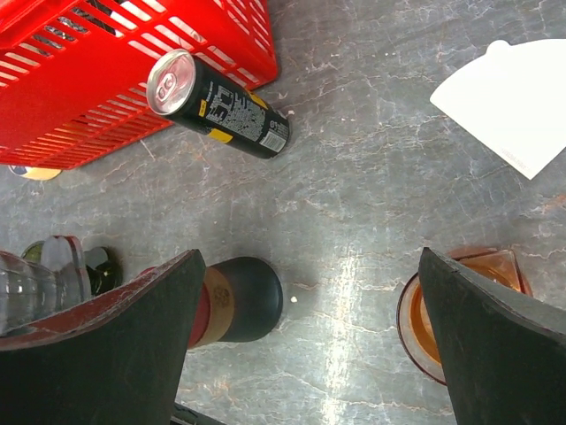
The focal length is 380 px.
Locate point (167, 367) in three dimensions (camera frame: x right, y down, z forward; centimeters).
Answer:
(-3.4, 4.6, 11.7)

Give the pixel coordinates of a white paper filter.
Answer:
(539, 97)

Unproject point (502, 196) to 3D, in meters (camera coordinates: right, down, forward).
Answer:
(0.187, -0.014, 0.309)

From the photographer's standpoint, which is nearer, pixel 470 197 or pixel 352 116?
pixel 470 197

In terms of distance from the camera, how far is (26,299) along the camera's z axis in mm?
277

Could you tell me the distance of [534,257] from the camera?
29.2 centimetres

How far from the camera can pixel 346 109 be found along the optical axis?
1.288 feet

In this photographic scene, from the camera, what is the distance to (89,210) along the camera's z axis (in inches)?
22.99

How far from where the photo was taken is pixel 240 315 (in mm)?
351

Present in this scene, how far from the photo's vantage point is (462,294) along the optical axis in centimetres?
10.3

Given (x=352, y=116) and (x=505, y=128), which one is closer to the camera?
(x=505, y=128)

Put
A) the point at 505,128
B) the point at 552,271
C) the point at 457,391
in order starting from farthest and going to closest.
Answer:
the point at 505,128
the point at 552,271
the point at 457,391

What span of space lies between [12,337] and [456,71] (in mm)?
373

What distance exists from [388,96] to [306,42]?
12.3 cm

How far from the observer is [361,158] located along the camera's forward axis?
1.238 feet

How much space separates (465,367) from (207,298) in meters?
0.239

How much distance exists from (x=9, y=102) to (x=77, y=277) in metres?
0.197

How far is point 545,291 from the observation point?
0.936ft
